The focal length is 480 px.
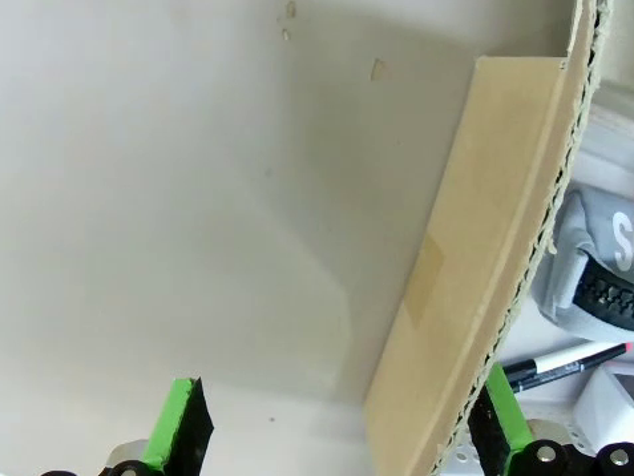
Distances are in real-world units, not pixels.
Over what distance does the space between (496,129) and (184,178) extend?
0.175 m

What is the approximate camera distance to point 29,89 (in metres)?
0.248

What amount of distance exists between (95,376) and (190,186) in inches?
6.49

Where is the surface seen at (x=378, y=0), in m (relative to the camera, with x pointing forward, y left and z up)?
(0.246, -0.035, 0.132)

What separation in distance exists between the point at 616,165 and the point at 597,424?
0.619 feet

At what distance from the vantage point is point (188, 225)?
284mm

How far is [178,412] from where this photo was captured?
0.117m

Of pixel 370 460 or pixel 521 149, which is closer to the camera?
pixel 521 149

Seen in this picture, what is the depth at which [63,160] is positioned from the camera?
0.869 feet

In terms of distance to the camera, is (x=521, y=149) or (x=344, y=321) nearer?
(x=521, y=149)

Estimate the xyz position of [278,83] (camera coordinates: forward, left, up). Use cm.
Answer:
(25.9, 2.1, 8.6)

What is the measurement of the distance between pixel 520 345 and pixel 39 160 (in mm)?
351

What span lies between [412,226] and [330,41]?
12.1cm

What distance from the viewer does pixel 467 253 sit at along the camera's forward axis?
20.7 centimetres

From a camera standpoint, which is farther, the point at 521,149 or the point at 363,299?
the point at 363,299

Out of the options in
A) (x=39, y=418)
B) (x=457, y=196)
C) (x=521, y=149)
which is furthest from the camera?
(x=39, y=418)

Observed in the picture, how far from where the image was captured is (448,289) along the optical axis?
22.0 centimetres

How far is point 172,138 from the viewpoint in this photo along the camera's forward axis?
26.6cm

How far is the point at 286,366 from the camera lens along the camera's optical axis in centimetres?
32.2

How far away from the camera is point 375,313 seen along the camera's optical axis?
12.27 inches

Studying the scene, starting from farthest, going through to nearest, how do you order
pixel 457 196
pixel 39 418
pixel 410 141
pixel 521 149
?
pixel 39 418 > pixel 410 141 > pixel 457 196 > pixel 521 149

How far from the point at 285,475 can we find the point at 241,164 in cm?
25.2

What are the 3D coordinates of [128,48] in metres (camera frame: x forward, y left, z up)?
(0.246, 0.107, 0.108)
